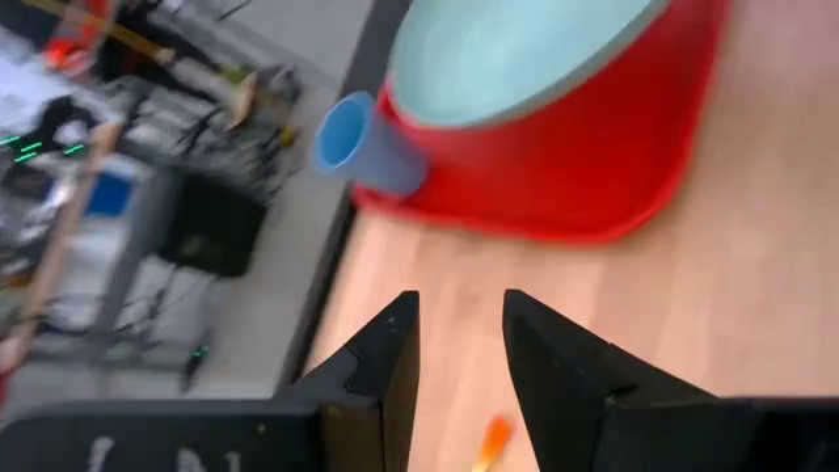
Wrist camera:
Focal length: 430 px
If the blue cup is the target, is a rightward correction in the camera view the wrong move?
yes

If only the gripper can be moved, which way, left or right, should it go in the camera image to line up with the blue cup?
left

